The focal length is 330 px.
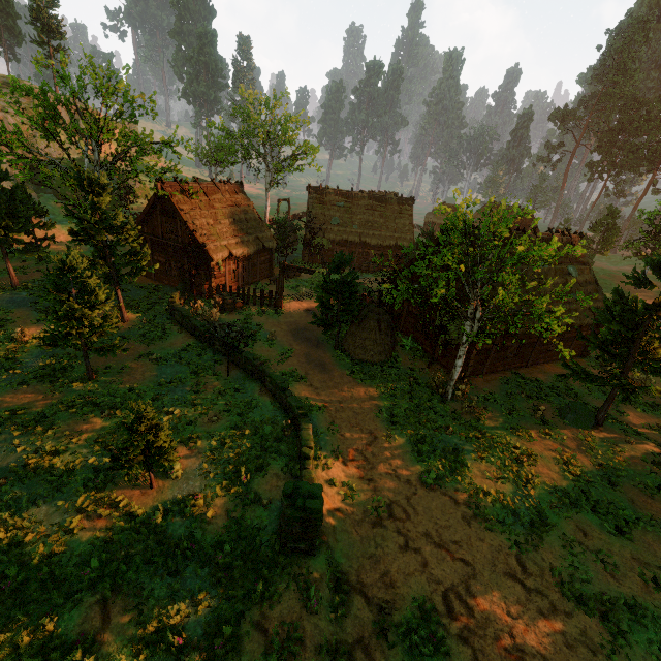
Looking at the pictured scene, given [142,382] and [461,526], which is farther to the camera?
[142,382]

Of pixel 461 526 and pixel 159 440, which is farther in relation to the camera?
pixel 461 526

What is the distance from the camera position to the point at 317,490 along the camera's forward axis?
9.87 m

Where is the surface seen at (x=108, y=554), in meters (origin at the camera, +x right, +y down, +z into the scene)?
(-6.38, 6.44, 9.52)

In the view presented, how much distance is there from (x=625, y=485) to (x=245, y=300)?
24.5 metres

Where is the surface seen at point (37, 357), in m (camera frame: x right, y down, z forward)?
(-15.16, 1.42, 17.11)

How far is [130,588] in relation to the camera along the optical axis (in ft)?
28.9

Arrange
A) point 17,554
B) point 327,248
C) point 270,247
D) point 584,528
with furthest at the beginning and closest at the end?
point 327,248, point 270,247, point 584,528, point 17,554

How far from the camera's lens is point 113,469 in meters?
10.8

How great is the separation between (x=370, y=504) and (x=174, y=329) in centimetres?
1558

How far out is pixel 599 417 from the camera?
1641cm

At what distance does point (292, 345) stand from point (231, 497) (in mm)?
10939

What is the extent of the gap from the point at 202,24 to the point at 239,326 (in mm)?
94998

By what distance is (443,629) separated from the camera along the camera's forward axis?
883 centimetres

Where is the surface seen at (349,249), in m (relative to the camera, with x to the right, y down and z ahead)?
(2.18, -9.25, 37.72)

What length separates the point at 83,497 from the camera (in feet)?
36.0

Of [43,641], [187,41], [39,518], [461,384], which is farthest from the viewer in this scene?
[187,41]

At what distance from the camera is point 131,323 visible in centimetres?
2095

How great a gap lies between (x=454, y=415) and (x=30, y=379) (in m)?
20.5

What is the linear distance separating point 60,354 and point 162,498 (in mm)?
11360

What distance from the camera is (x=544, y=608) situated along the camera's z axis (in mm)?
9445

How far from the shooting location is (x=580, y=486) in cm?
1327

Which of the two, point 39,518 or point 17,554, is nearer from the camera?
point 17,554
